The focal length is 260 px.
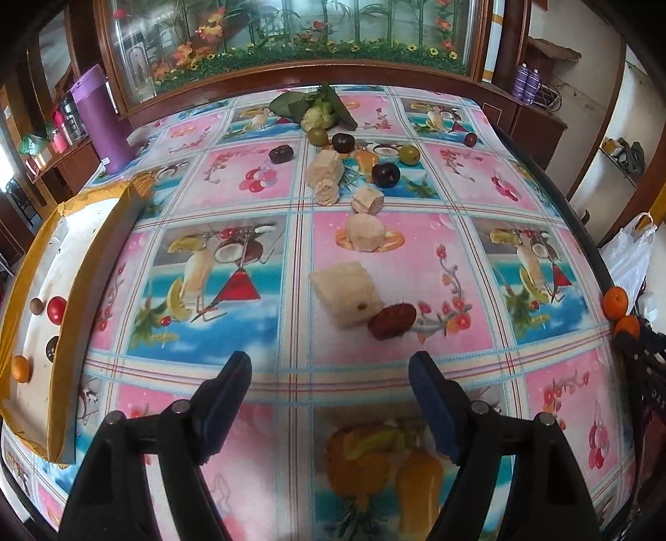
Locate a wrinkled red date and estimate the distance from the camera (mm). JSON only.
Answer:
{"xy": [392, 321], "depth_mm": 143}

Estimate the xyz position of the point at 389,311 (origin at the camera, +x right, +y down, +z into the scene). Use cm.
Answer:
(3.5, 1.4, 14.6)

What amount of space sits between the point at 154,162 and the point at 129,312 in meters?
0.278

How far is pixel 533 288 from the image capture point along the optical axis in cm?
16.7

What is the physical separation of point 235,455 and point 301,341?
0.081 m

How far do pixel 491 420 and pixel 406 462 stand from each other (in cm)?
7.3

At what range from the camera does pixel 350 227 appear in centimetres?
18.1

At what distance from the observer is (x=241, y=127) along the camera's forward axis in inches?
12.94

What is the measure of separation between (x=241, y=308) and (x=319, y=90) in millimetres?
298

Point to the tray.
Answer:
[63, 258]

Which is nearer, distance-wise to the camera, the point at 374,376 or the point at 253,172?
the point at 374,376

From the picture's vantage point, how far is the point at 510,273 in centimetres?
17.6

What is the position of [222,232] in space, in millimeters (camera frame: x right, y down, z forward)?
(-91, -47, 201)

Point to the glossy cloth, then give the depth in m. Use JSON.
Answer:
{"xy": [250, 175], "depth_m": 0.245}

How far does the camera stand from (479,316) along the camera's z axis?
0.157 meters

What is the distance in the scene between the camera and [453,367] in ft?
0.459

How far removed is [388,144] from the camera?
281 mm

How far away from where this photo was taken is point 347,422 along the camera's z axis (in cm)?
12.6

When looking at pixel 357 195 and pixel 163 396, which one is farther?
pixel 357 195

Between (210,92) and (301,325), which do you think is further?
(210,92)
